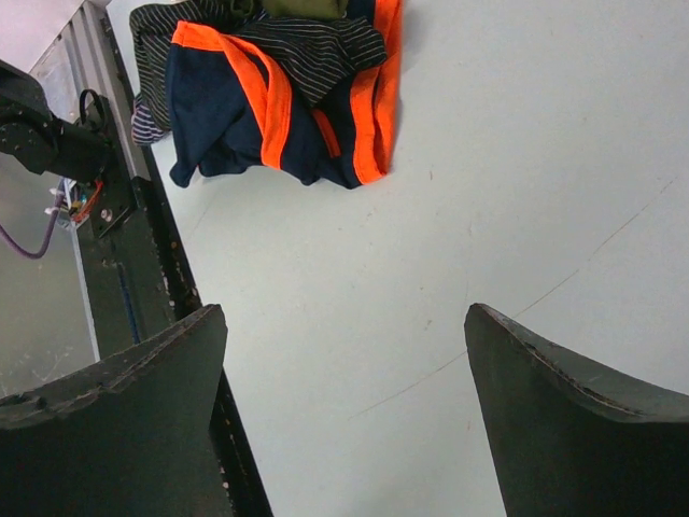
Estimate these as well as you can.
farther from camera: the spot at (461, 288) or the spot at (86, 72)?
=> the spot at (86, 72)
How far into the scene is the spot at (349, 288), counting from the camera?
=> 36.3 cm
is the spot at (213, 480) nearer to camera compared to the spot at (565, 382)
=> no
Is the separation between the spot at (431, 178) and the camera under 58 cm?
=> yes
camera to the spot at (285, 353) distance pls
=> 38.1 cm
How much distance lies between the spot at (285, 353) and the spot at (461, 288), point to point?
=> 15.5 cm
